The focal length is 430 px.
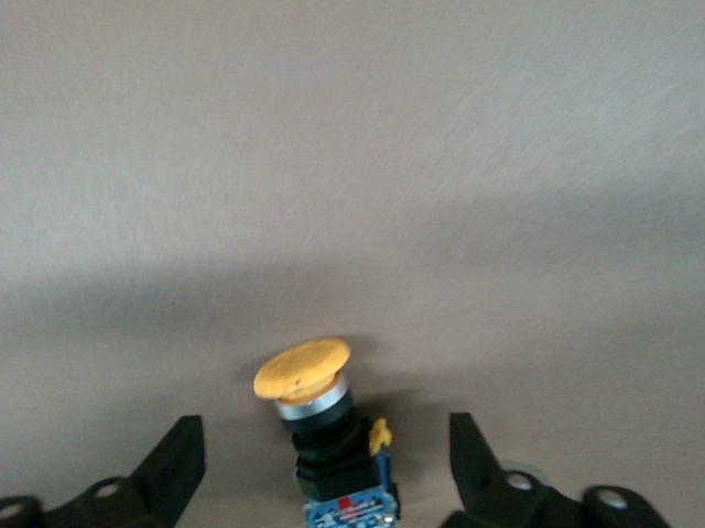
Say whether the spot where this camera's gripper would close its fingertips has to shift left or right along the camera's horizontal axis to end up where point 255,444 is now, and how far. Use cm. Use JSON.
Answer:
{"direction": "left", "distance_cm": 3.4}

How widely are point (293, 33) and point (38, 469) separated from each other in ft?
0.734

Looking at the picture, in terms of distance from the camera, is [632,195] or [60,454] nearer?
[632,195]

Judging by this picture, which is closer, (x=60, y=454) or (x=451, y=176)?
(x=451, y=176)

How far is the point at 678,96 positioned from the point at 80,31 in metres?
0.237

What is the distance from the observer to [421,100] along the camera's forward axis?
0.168 meters

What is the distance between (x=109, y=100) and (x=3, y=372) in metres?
0.130

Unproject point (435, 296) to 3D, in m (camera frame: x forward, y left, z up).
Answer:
(0.177, -0.033, -0.013)

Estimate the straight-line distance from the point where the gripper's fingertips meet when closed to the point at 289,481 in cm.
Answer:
4.9

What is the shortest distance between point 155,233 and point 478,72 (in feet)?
0.482

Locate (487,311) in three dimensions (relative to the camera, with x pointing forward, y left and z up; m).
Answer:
(0.177, -0.055, -0.019)

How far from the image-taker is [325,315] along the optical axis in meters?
0.180

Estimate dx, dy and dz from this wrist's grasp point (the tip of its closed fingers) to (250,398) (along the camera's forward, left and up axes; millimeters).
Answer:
(22, 35, 2)

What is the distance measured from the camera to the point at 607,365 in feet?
0.582

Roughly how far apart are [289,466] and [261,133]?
145mm

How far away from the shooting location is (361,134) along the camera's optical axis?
171mm

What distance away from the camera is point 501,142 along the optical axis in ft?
0.553

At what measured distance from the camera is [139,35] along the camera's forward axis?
0.558ft

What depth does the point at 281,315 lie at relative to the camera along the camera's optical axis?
0.593ft

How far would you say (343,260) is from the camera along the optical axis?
17.7 cm

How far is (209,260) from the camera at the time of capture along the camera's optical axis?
0.179m

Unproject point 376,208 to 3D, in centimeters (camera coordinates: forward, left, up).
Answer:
(17.4, -0.9, 2.3)

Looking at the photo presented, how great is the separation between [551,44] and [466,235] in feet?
0.264

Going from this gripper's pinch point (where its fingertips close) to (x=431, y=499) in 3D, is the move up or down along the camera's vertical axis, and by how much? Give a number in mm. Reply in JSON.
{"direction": "down", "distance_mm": 44}
